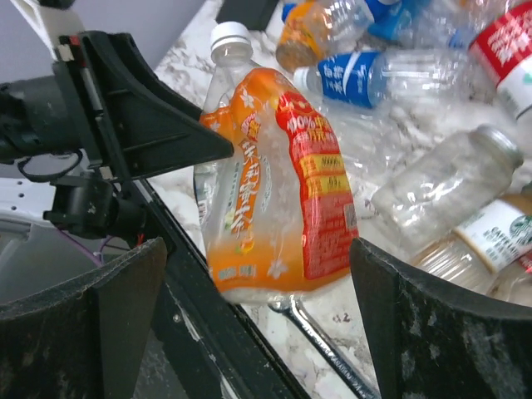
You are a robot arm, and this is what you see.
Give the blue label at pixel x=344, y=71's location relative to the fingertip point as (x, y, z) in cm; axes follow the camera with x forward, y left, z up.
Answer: [23.2, -9.5, 17.3]
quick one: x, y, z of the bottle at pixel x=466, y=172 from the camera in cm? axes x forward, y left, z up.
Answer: [29.6, -18.1, 2.7]
